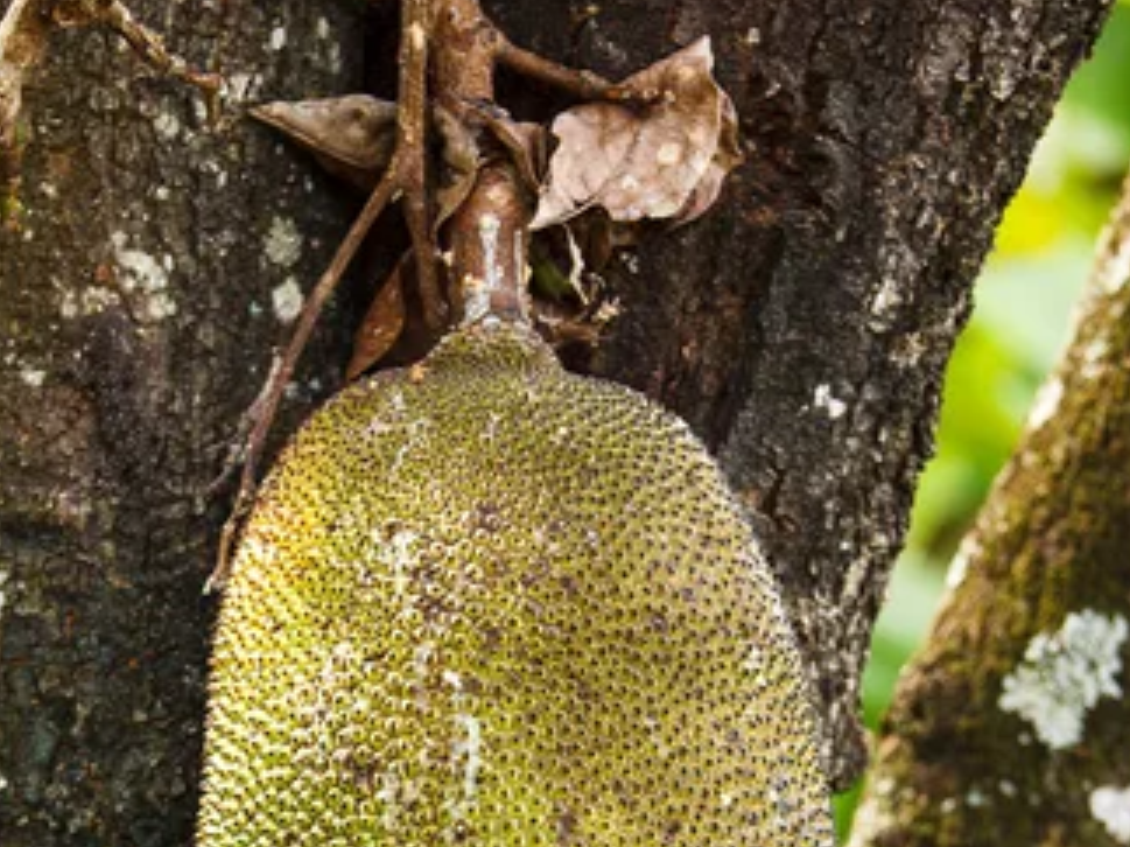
The image puts the dried brown leaf @ (645, 148) at a depth of 132 cm.
The depth of the thin dry stem @ (288, 369) is 132 cm.
The dried brown leaf @ (645, 148) lies at a distance from the thin dry stem @ (288, 369) of about 14 cm.
The camera depth at the surface at (757, 64) is 135 cm.
The distance between the lens and the surface at (180, 701) is 133 cm.
The surface at (571, 796) and the surface at (162, 411) sit about 22 cm from each other.
The distance between the lens and the surface at (162, 411) is 132 cm.
